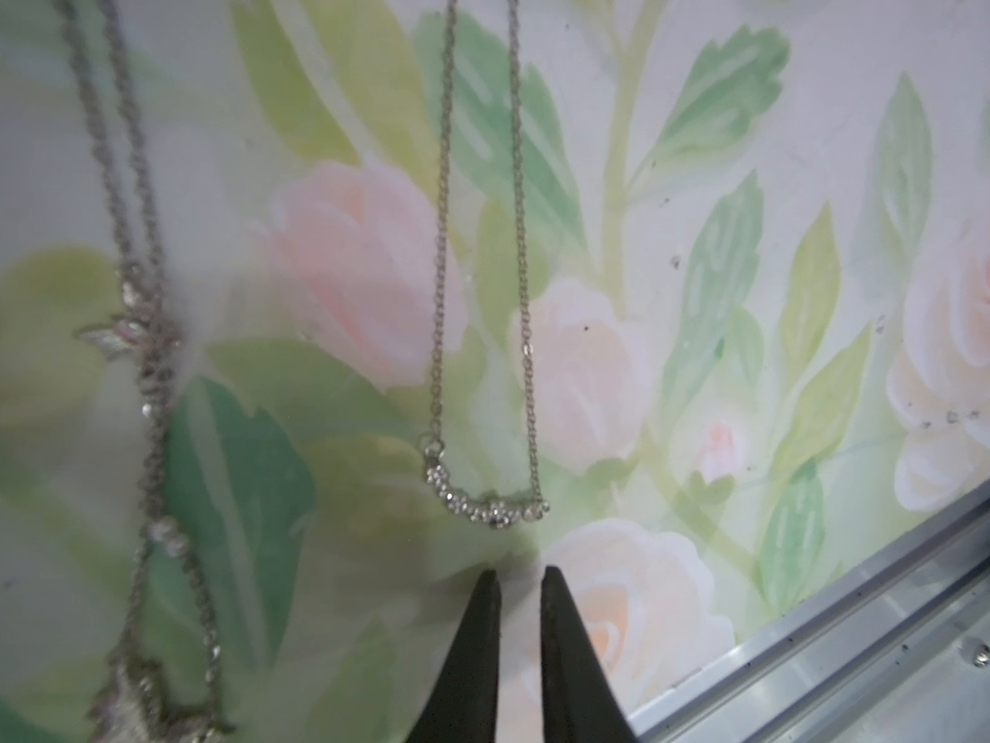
From the camera, how far is the curved stone pendant near (489, 505)? No need to be exact.
Somewhere near 4 inches.
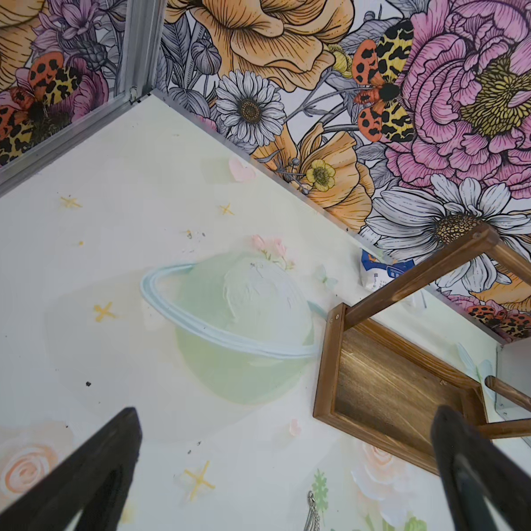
From the camera, how far is the stand near (380, 381)? No need to be exact.
Somewhere near 18 inches.
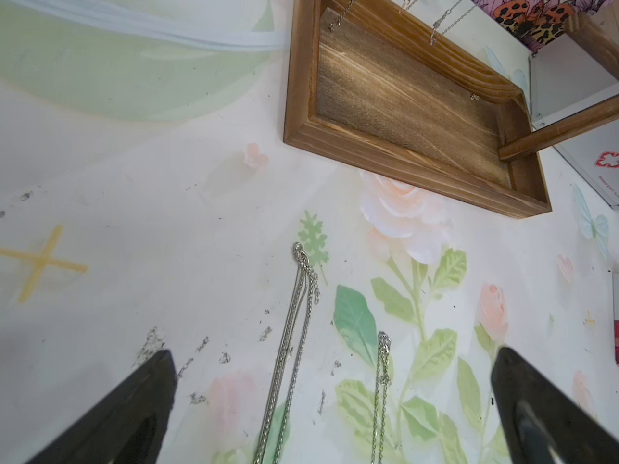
From the camera, how far is the brown wooden jewelry display stand near (411, 122)? No need to be exact.
Somewhere near 13 inches.
